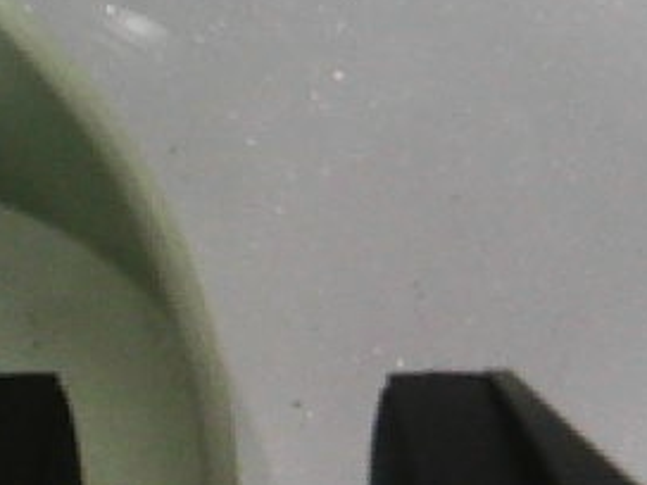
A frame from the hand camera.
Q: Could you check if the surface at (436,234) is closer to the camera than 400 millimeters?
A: yes
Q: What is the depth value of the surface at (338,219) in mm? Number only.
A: 168
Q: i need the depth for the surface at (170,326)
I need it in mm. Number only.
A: 165
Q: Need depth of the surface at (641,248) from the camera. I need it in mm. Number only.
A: 166
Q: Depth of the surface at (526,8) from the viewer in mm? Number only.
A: 164
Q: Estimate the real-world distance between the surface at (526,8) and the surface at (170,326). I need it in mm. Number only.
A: 67
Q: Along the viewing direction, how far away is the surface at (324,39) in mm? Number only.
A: 166
